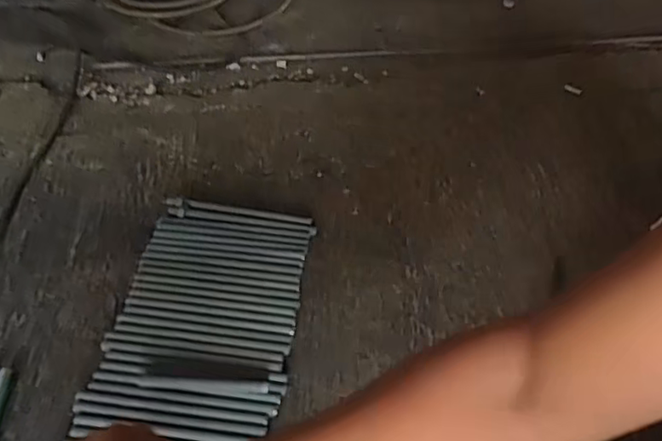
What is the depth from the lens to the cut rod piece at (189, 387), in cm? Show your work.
Opposite edges: (94, 378), (286, 392)
True size across the line of sight ≈ 19.9 cm
Size in the image = √((286 - 94)² + (392 - 378)²) = 193 px
Focal length ≈ 600 px
Depth = focal length × true size / size in the image = 600 × 19.9 / 193 = 61.9 cm
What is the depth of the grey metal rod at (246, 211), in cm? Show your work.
Opposite edges: (163, 201), (313, 220)
True size across the line of sight ≈ 20.1 cm
Size in the image = √((313 - 163)² + (220 - 201)²) = 151 px
Depth = focal length × true size / size in the image = 600 × 20.1 / 151 = 79.9 cm
